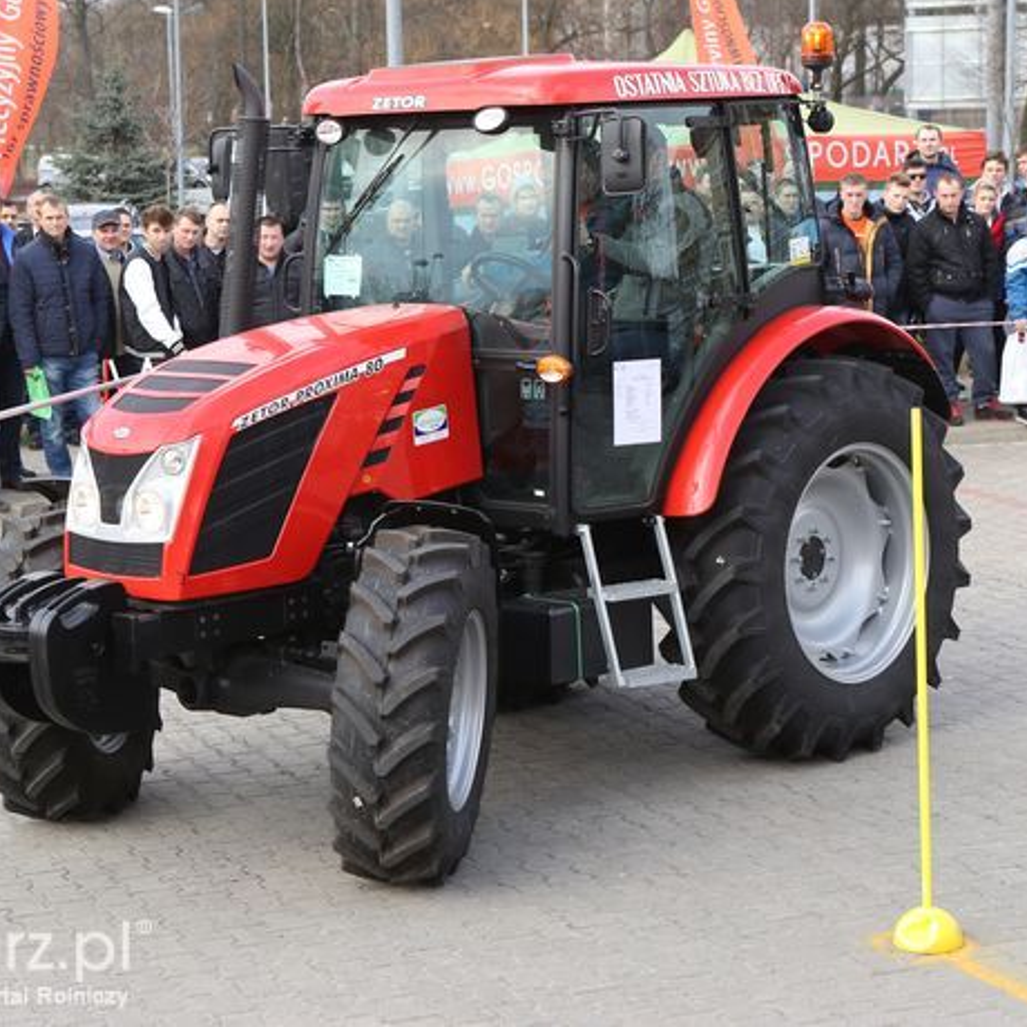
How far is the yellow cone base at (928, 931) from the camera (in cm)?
579.3
